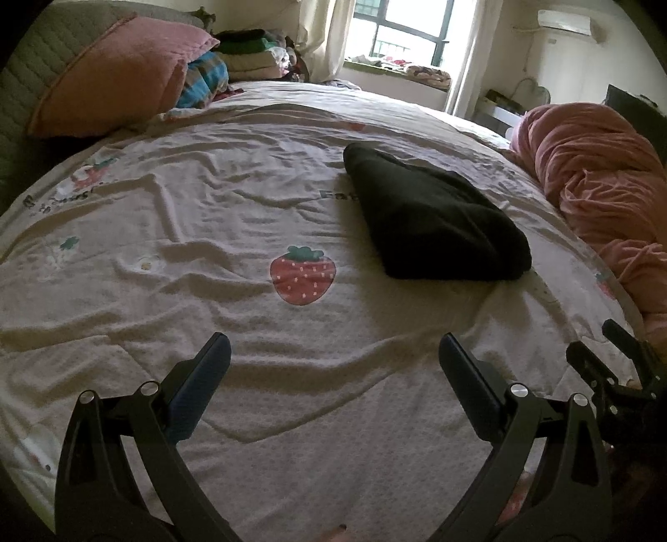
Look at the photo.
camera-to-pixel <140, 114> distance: 0.40 m.
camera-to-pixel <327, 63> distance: 1.85 m.
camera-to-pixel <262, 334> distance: 0.17 m.
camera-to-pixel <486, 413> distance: 0.06 m.
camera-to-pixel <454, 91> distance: 2.11 m.
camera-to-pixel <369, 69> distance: 2.11 m.
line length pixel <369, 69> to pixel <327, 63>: 0.55 m.
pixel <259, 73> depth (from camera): 1.29 m.
